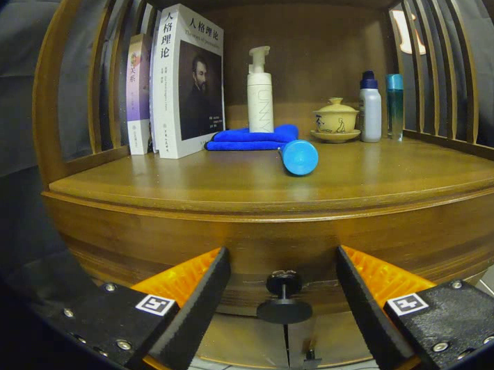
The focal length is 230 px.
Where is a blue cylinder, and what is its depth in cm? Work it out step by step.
Pixel: (298, 157)
Edge pixels: (282, 163), (317, 152)
Apparent span = √((317 - 282)² + (163 - 152)²) = 37 px
True span ≈ 3.4 cm
Distance from the camera = focal length · true span / apparent span = 230 · 3.4 / 37 = 21.1 cm
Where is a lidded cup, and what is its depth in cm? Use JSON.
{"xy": [336, 119], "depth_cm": 35.6}
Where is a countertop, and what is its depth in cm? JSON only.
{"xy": [373, 177], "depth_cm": 18.6}
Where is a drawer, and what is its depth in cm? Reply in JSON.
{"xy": [283, 256], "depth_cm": 14.1}
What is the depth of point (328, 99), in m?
0.48
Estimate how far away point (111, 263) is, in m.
0.15
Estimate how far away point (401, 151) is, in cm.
28.7
